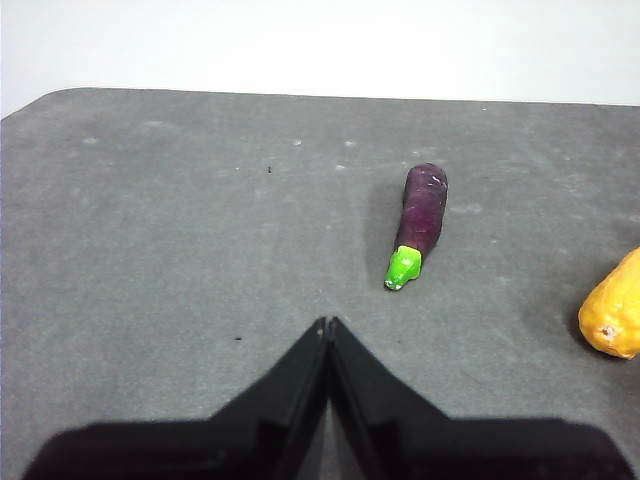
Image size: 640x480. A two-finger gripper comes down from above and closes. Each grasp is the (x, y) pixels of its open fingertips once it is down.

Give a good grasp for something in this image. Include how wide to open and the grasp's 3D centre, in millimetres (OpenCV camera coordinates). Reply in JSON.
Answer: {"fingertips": [[386, 227], [452, 238]], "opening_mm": 54, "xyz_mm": [75, -7, 374]}

